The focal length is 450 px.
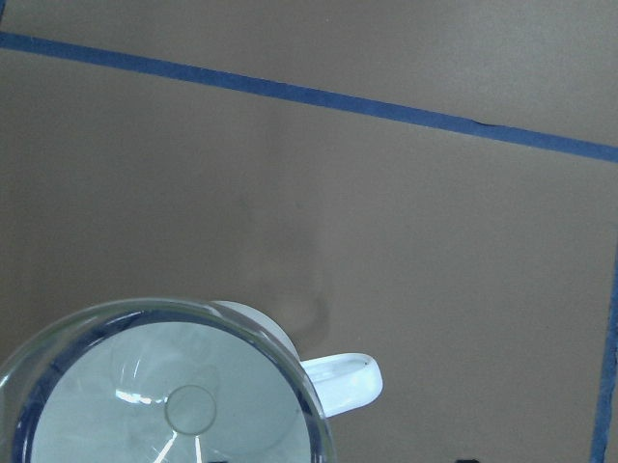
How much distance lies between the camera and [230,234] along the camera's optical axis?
263mm

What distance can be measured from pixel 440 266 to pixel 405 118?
0.300 ft

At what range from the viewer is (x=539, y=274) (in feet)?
0.879

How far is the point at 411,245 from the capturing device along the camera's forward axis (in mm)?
266

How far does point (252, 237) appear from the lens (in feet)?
0.863

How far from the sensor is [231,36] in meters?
0.269

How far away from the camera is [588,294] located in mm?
268

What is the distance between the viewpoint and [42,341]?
21.0 centimetres

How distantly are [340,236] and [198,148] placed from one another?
99 mm

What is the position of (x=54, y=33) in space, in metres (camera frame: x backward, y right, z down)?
(-0.267, -0.152, -0.120)

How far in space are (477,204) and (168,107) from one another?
0.193m

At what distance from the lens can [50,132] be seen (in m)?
0.263

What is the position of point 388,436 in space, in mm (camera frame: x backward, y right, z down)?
(-259, 46, 117)

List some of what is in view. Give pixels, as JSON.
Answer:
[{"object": "funnel bowl", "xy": [184, 387]}]

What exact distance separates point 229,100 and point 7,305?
0.573 feet
